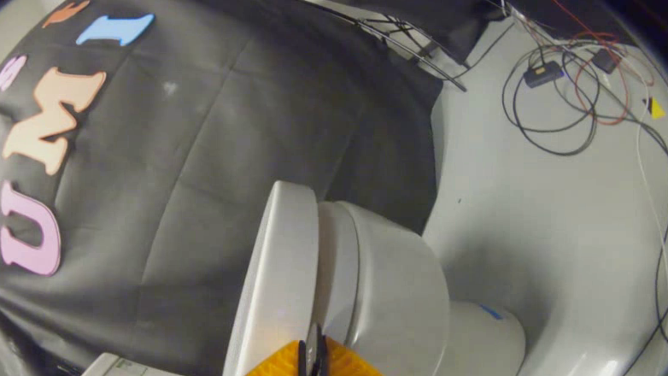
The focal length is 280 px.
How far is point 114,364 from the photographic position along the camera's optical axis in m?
0.289

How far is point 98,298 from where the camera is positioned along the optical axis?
1.738 ft

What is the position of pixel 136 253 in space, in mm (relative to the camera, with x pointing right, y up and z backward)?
(-510, -172, -574)

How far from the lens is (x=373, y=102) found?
0.749 m

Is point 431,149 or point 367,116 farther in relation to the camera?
point 431,149

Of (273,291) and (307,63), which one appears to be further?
(307,63)

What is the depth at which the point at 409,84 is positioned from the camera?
0.868 metres

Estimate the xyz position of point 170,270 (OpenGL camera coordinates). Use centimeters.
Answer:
(-41.6, -22.5, -59.3)

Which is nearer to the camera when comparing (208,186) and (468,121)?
(208,186)

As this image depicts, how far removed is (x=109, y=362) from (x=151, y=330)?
0.307 metres

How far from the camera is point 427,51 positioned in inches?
40.68

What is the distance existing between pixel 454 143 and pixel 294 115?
470 millimetres

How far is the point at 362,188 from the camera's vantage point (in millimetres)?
713

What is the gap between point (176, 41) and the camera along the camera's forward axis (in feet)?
2.000

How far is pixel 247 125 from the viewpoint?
2.117ft

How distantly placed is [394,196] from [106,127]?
2.683 feet

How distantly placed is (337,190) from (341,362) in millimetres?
603
